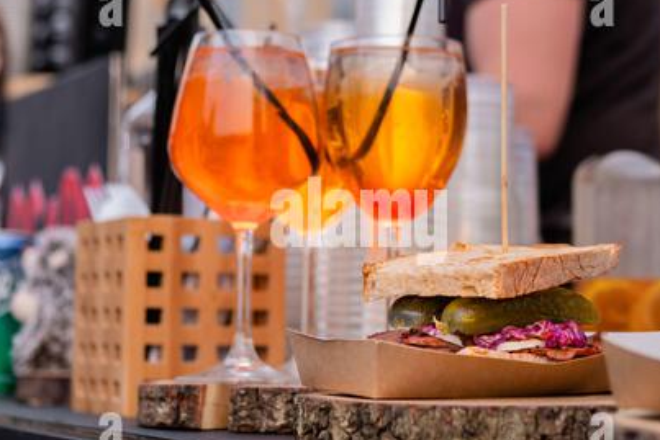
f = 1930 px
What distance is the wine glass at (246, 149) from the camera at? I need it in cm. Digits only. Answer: 114.5
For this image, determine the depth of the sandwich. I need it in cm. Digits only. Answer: 102.9
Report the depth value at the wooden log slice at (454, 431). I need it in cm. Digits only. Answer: 92.3
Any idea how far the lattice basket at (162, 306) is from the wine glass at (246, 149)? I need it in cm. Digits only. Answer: 16.6
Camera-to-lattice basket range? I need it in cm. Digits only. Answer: 126.5
